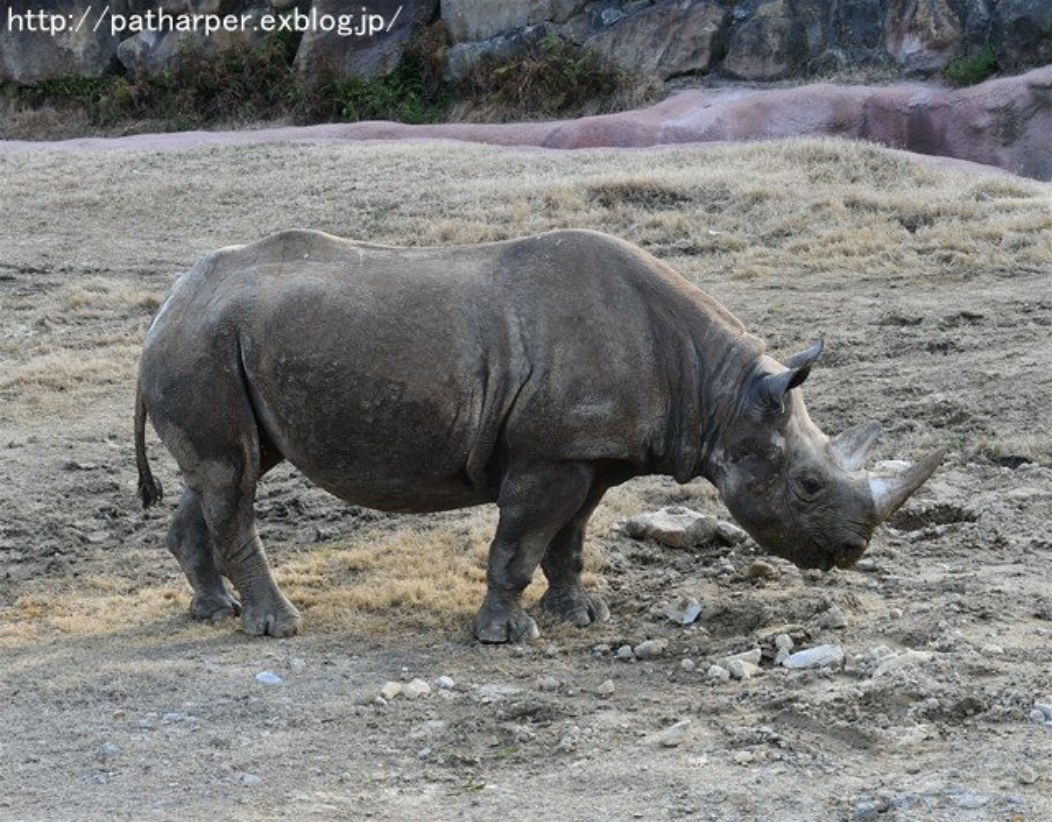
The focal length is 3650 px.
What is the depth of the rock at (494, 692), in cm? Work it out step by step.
Endpoints: (473, 693), (521, 693)
Real span ~ 18.4 cm
Span in pixels = 521 - 473 = 48 px
Distance = focal length * real span / span in pixels = 3650 * 18.4 / 48 = 1399.2 cm
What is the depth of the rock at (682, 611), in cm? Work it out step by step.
Endpoints: (662, 611), (701, 611)
Real span ~ 17.5 cm
Span in pixels = 701 - 662 = 39 px
Distance = focal length * real span / span in pixels = 3650 * 17.5 / 39 = 1637.8 cm
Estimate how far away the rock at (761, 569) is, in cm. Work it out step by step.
Endpoints: (745, 571), (777, 573)
Real span ~ 15.0 cm
Span in pixels = sqrt((777 - 745)**2 + (573 - 571)**2) = 32 px
Distance = focal length * real span / span in pixels = 3650 * 15.0 / 32 = 1710.9 cm
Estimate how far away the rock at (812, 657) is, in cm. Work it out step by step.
Endpoints: (781, 664), (843, 651)
Real span ~ 24.6 cm
Span in pixels = sqrt((843 - 781)**2 + (664 - 651)**2) = 63 px
Distance = focal length * real span / span in pixels = 3650 * 24.6 / 63 = 1425.2 cm
